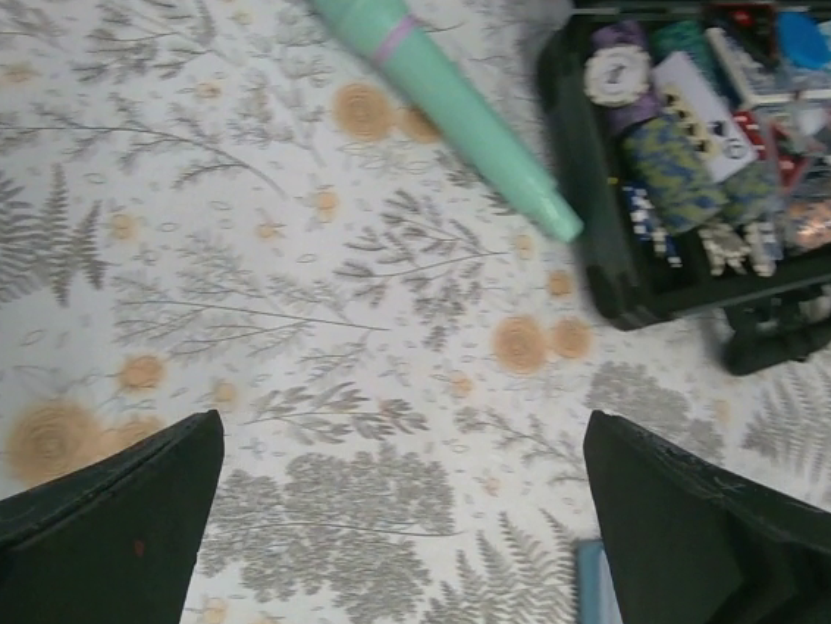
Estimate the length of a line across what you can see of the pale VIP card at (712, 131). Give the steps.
True size ≈ 8.9 cm
Edges: (665, 60), (738, 170)
Size in the image = sqrt((738 - 665)^2 + (170 - 60)^2) = 132 px
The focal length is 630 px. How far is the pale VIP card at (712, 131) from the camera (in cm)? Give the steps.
Distance = focal length * true size / size in the image = 630 * 8.9 / 132 = 42.5 cm
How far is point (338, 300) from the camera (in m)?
0.383
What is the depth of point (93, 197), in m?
0.342
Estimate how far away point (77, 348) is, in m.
0.330
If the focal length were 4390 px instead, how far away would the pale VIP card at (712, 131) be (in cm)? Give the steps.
Distance = focal length * true size / size in the image = 4390 * 8.9 / 132 = 296.0 cm
